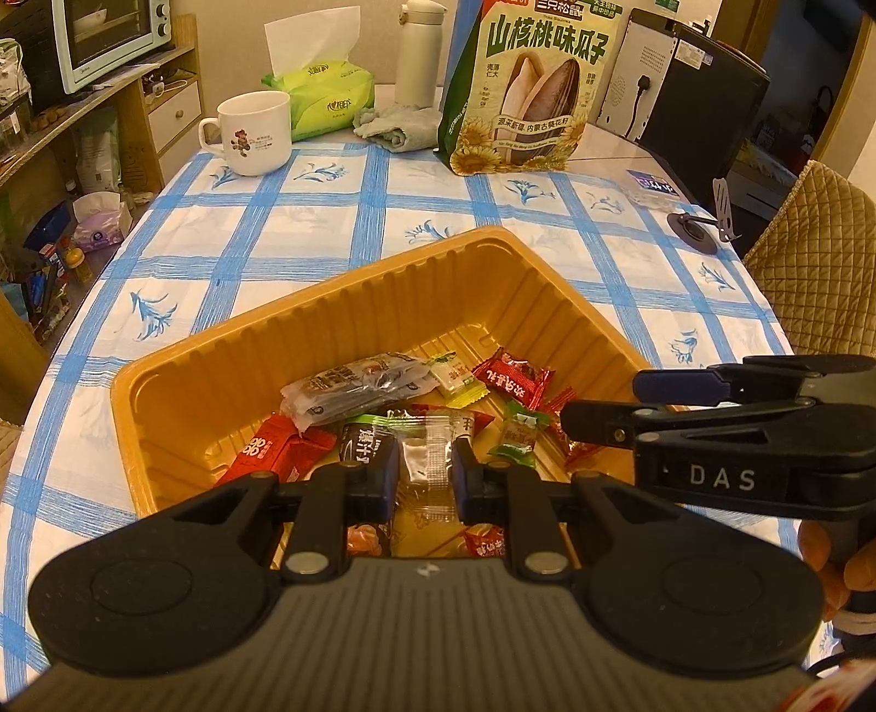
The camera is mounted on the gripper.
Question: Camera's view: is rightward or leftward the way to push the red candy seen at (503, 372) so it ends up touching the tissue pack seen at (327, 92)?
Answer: Leftward

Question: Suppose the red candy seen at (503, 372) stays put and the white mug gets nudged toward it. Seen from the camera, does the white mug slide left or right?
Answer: Right

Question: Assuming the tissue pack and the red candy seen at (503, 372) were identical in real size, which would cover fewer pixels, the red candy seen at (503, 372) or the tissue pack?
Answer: The tissue pack

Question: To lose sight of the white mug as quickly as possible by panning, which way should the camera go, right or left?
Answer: Right

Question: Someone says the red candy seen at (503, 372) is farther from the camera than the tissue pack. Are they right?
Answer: No

